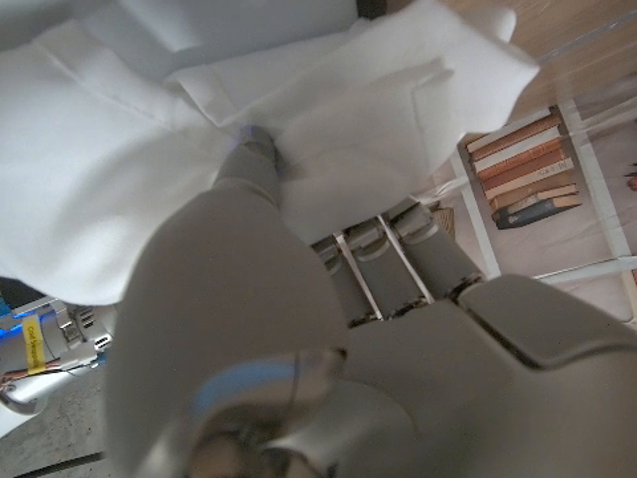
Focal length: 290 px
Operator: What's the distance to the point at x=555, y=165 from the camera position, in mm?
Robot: 472 millimetres
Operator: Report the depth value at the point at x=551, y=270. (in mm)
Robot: 493 millimetres
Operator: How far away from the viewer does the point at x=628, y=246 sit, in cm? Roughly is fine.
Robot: 43 centimetres
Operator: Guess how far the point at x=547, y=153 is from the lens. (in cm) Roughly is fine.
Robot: 48 centimetres
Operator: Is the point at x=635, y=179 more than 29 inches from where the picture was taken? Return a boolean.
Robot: false
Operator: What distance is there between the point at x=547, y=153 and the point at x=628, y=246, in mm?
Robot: 168 millimetres
